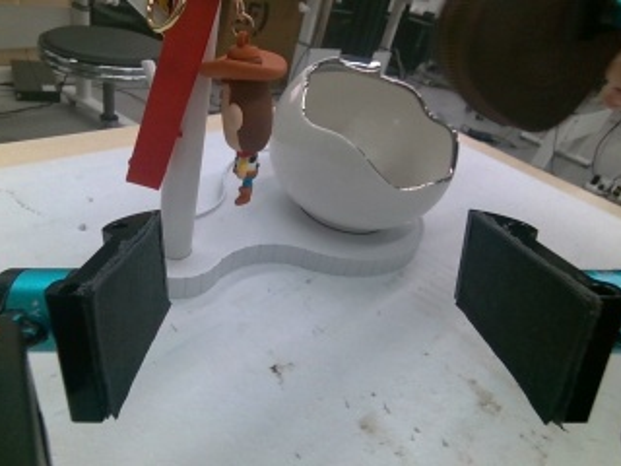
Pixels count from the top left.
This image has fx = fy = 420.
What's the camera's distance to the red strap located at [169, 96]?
About 17.5 centimeters.

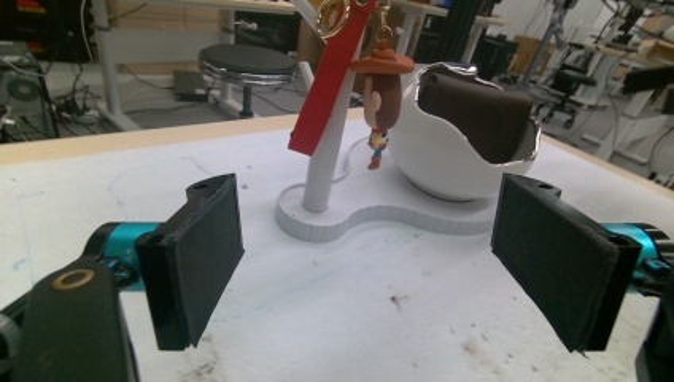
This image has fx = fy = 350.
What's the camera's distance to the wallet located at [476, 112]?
About 29.8 centimeters.

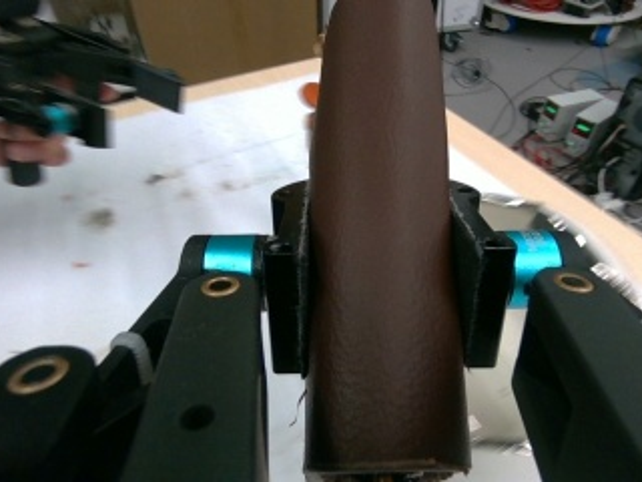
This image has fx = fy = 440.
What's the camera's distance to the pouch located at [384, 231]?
About 9.1 centimeters.

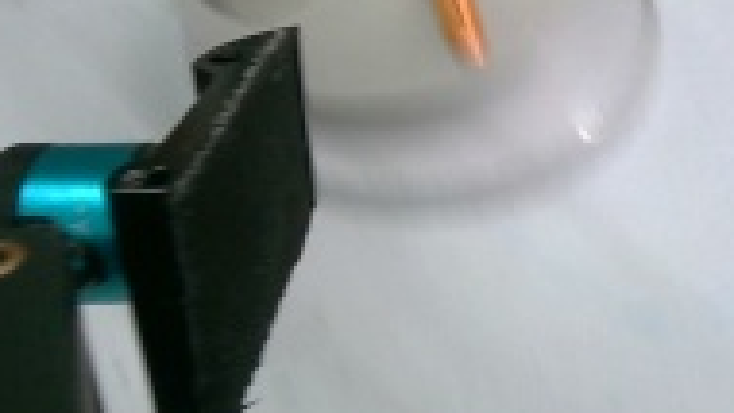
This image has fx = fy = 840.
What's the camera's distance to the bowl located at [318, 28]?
About 21.0 centimeters.

